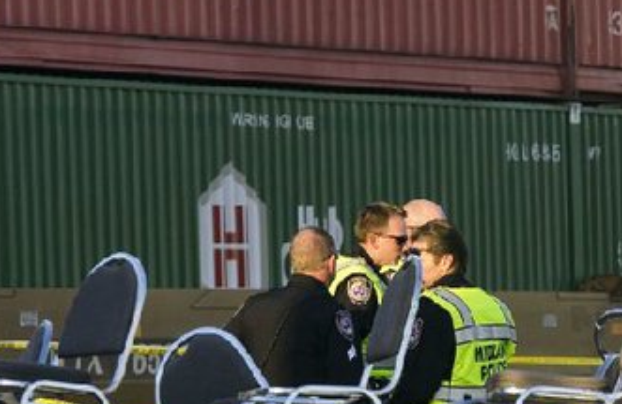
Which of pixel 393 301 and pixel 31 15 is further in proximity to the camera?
pixel 31 15

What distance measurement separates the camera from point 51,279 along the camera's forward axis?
29.5m

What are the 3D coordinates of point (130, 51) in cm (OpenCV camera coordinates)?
(-118, -99, 3048)

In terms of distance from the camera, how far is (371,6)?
107 feet

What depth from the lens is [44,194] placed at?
29595 millimetres

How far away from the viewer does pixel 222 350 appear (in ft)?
44.5

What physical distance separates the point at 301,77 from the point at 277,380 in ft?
57.4

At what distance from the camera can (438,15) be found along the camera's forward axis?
33.2m

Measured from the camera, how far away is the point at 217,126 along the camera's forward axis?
31052 millimetres

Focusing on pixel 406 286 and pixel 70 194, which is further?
pixel 70 194

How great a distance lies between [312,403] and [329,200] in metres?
18.9

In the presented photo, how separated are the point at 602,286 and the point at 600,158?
126 cm

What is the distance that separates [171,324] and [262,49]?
324 cm

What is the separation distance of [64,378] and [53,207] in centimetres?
1686

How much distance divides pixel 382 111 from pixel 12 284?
4219mm

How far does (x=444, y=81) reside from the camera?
1302 inches

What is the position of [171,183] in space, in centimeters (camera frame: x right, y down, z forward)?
(-92, -12, 3060)

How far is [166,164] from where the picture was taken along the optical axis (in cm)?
3057

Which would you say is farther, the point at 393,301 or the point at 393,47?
the point at 393,47

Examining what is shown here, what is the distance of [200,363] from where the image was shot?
1368 cm

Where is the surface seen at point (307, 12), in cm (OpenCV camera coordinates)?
(-3, -131, 3202)
